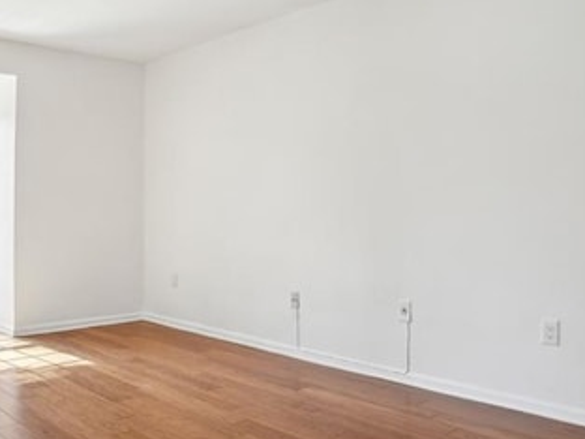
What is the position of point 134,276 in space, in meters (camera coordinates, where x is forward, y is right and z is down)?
(5.77, -1.49, 0.53)

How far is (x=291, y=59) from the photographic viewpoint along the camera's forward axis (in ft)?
14.8

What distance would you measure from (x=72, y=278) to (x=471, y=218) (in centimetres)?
339

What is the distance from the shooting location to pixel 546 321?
3.33 meters

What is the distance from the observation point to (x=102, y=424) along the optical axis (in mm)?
2969

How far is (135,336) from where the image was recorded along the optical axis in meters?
5.03

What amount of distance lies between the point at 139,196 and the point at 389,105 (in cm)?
279

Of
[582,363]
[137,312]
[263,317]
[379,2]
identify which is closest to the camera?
[582,363]

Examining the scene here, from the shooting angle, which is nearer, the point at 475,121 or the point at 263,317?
the point at 475,121

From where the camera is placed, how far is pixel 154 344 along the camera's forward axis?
15.7 ft

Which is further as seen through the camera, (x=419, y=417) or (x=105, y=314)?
(x=105, y=314)

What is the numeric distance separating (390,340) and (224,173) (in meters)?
1.94

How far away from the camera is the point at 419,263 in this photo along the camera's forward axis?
3.80 metres

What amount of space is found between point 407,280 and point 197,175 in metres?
2.18

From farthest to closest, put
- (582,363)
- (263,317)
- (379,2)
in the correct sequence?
1. (263,317)
2. (379,2)
3. (582,363)

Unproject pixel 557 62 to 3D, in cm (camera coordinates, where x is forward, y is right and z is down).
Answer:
(328, 128, -77)

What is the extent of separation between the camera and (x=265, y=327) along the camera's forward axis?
4.74 m

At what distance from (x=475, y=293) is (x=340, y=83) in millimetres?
1576

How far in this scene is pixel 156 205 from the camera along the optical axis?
570 cm

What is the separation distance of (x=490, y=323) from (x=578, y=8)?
1.63m

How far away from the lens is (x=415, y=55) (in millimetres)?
3811

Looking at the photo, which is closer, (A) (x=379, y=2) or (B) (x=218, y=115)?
(A) (x=379, y=2)

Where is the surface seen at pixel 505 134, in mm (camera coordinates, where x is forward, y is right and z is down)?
(3459, 1089, -448)
